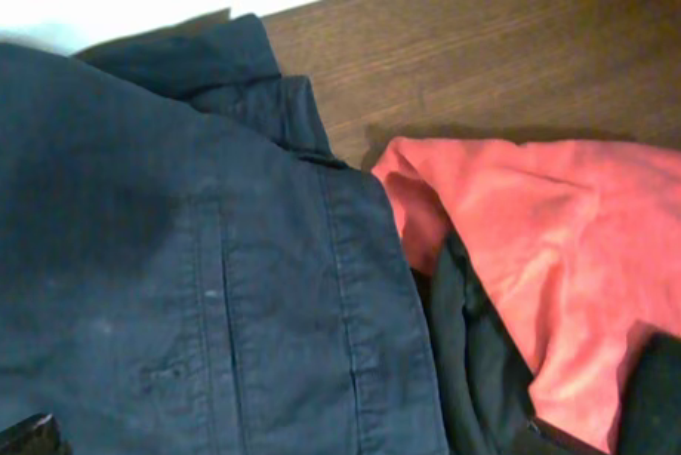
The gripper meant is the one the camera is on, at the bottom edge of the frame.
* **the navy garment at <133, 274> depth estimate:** 19.7 cm
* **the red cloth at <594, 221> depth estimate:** 25.1 cm
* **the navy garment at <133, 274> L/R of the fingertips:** left
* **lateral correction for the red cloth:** right
